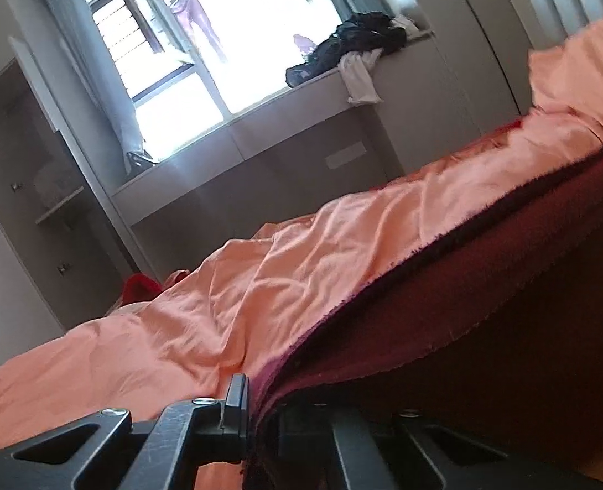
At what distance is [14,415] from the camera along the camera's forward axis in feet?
1.57

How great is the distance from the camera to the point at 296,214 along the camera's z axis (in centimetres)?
244.1

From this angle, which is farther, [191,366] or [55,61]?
[55,61]

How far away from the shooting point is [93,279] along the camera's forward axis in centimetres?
218.1

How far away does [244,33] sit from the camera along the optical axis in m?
2.38

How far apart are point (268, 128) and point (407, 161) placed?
2.137 feet

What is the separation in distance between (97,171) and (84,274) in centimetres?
67.4

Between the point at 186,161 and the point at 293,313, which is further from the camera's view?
the point at 186,161

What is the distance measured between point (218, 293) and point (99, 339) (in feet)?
1.08

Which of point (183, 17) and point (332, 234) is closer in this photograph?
point (332, 234)

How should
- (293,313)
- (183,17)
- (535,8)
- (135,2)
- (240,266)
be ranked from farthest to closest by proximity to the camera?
1. (183,17)
2. (135,2)
3. (535,8)
4. (240,266)
5. (293,313)

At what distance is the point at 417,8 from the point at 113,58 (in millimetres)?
1698

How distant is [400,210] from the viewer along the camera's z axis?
698 mm

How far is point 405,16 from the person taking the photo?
180.9cm

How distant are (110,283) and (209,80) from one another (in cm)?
137.8

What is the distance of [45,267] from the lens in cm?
184.8

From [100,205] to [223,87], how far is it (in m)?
1.20

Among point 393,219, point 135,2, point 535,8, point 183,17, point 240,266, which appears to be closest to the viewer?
point 393,219

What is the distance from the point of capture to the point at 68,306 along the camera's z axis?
1901 mm

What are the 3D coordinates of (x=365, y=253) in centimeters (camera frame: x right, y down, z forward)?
(9.5, 1.1, 61.2)

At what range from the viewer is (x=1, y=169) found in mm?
1775

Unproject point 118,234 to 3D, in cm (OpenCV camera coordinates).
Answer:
(-81.5, -6.0, 172.9)

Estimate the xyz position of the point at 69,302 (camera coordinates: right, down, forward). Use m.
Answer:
(-1.218, 0.285, 1.925)
